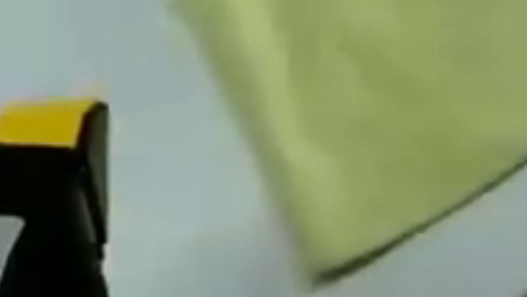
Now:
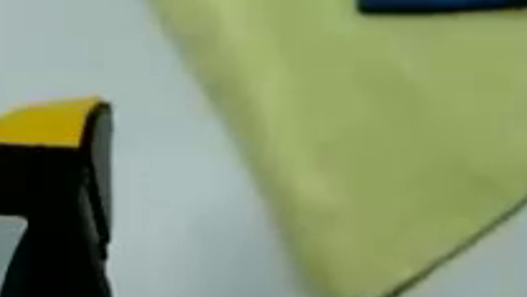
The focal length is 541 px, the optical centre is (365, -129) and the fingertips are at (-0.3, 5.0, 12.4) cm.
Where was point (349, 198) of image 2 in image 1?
[338, 164]
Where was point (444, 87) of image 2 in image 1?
[436, 71]
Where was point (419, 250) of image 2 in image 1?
[403, 214]
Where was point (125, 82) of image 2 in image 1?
[134, 64]
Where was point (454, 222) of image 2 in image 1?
[438, 190]
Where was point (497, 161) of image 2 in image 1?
[483, 136]
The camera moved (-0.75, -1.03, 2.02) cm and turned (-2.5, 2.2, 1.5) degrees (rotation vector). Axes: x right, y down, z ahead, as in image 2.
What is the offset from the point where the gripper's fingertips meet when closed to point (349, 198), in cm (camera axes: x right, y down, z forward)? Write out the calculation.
Same point in image 1: (338, 164)
Lens distortion: too large to triangulate
Depth ≈ 15.1 cm
Right of the camera ≈ -0.5 cm
Down from the camera ≈ 10.5 cm
Offset = (right, down, depth) − fingertips = (-0.5, 10.5, 15.1) − (-0.3, 5.0, 12.4) = (-0.2, 5.5, 2.7) cm
Between the fingers? no
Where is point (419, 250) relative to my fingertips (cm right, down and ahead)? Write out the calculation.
Same point in image 1: (403, 214)
Lens distortion: too large to triangulate
Depth ≈ 13.9 cm
Right of the camera ≈ 1.7 cm
Down from the camera ≈ 11.9 cm
Offset = (right, down, depth) − fingertips = (1.7, 11.9, 13.9) − (-0.3, 5.0, 12.4) = (2.0, 6.9, 1.5) cm
Between the fingers? no
